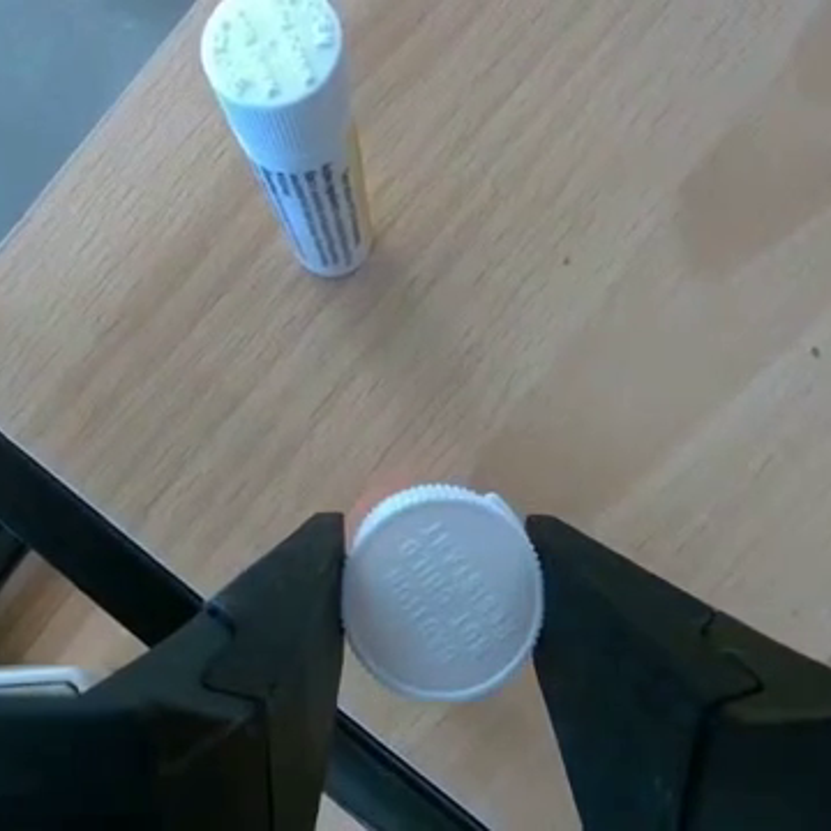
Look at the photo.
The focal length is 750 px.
1. If the white cap at (437, 594) were pushed directly away from the slim white tube bottle at (289, 128), would it move to the left or right in the image?
right
2. A vertical line sweeps across the photo from right to left. Which does it reach last, the white cap at (437, 594) or the slim white tube bottle at (289, 128)?
the slim white tube bottle
